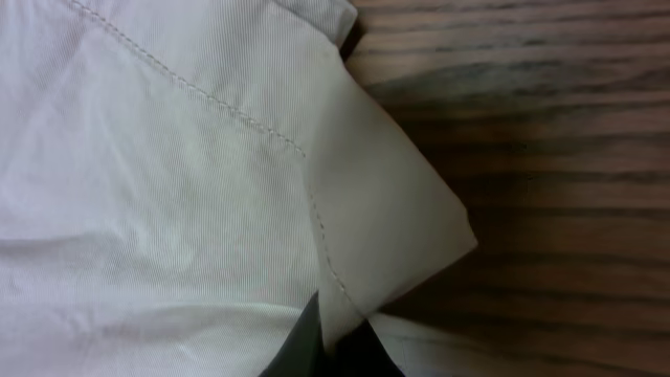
the spot at (221, 222) depth estimate: 11 centimetres
the spot at (207, 274) vs the spot at (567, 25) nearer: The spot at (567, 25)
which nearer the spot at (218, 40) or the spot at (32, 35): The spot at (218, 40)
range to the spot at (623, 252): 8 centimetres
the spot at (107, 143) depth estimate: 12 centimetres
the spot at (32, 35) to the spot at (218, 40) dist: 8 centimetres
the spot at (207, 274)–the spot at (107, 143) distance: 6 centimetres
